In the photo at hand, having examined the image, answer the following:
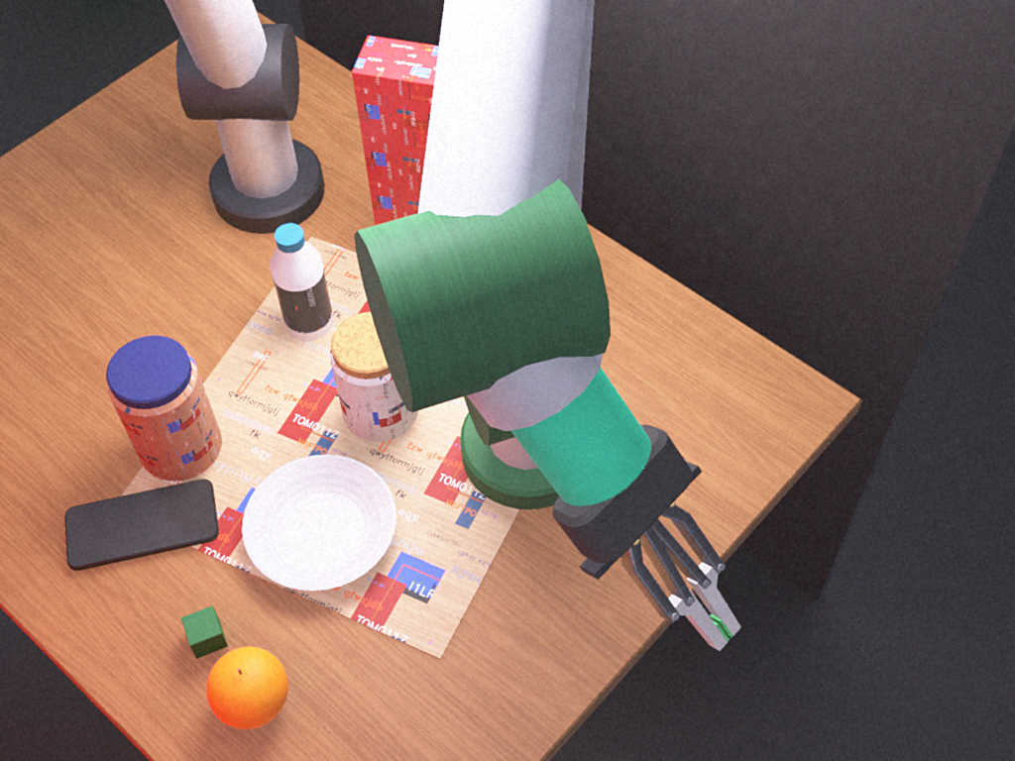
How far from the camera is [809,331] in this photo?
1587mm

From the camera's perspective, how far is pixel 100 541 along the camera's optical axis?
1.32 metres

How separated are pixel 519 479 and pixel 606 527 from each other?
0.53 meters

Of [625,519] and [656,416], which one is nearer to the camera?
[625,519]

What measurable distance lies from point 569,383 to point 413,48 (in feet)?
2.24

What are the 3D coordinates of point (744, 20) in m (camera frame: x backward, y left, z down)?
(-1.329, -0.242, -0.367)

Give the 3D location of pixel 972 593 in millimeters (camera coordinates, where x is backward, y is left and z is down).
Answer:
(-2013, -717, 328)

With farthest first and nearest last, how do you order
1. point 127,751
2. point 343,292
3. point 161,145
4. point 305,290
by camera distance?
point 127,751
point 161,145
point 343,292
point 305,290

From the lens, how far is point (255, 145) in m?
1.48

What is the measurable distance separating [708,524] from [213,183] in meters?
0.72

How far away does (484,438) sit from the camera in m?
1.26

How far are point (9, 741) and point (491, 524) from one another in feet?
3.24

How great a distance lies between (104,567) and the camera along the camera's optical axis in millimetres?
1319

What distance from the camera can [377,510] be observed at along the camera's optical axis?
4.371 ft

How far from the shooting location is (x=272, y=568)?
1291 millimetres

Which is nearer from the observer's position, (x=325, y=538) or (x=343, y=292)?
(x=325, y=538)

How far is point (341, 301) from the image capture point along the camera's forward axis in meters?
1.50
